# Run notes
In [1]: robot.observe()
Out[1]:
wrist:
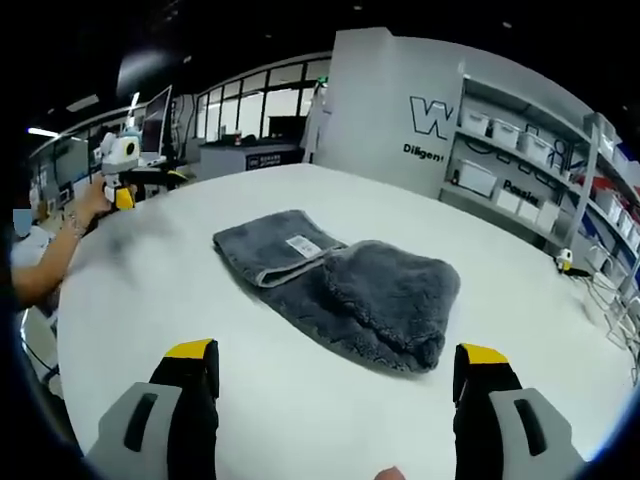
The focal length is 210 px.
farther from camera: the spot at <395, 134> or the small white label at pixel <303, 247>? spot at <395, 134>
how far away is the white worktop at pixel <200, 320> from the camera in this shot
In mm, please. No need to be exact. 205
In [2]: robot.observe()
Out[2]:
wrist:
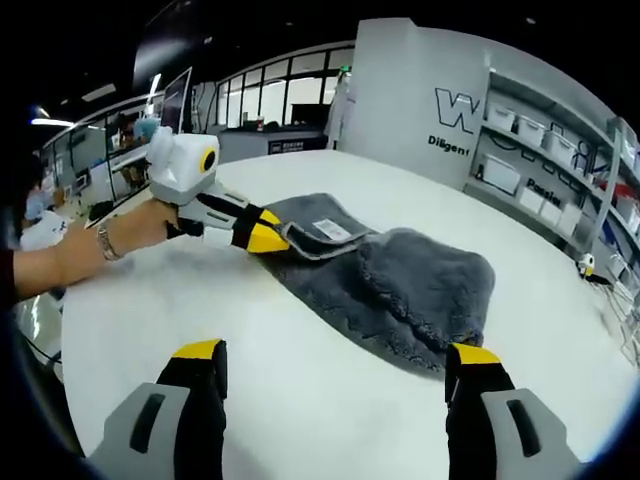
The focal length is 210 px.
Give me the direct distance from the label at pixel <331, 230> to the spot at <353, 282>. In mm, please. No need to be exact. 97
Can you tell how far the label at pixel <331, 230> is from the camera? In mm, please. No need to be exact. 300
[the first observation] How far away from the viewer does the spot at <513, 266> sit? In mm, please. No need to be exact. 423
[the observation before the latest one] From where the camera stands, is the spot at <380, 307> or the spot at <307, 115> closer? spot at <380, 307>
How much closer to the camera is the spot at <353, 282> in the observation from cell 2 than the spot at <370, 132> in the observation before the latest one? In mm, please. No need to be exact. 2111
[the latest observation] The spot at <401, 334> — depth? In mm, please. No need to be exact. 172
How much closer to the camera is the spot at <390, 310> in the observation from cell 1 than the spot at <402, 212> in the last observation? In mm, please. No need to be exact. 241
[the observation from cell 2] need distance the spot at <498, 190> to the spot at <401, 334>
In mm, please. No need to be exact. 2018
